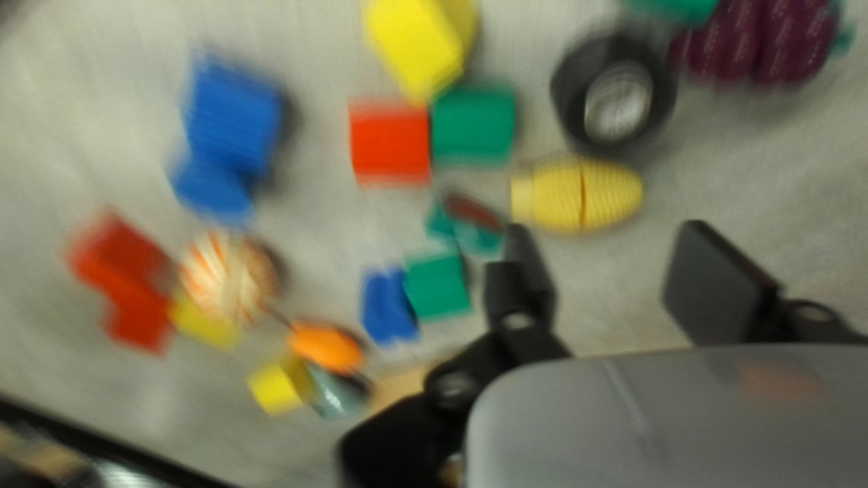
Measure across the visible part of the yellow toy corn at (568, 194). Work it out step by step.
Physical size: about 7.7 cm
Endpoints: (509, 188), (640, 203)
Size in pixels = sqrt((640 - 509)^2 + (203 - 188)^2) = 132 px
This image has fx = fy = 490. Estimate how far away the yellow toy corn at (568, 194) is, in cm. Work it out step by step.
Distance = focal length * physical size / size in pixels = 490 * 7.7 / 132 = 28.6 cm
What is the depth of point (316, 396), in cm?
43.3
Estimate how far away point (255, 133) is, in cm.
23.7
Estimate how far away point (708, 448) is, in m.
0.07
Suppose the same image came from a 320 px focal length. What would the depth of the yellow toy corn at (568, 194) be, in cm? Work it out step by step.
Distance = focal length * physical size / size in pixels = 320 * 7.7 / 132 = 18.7 cm
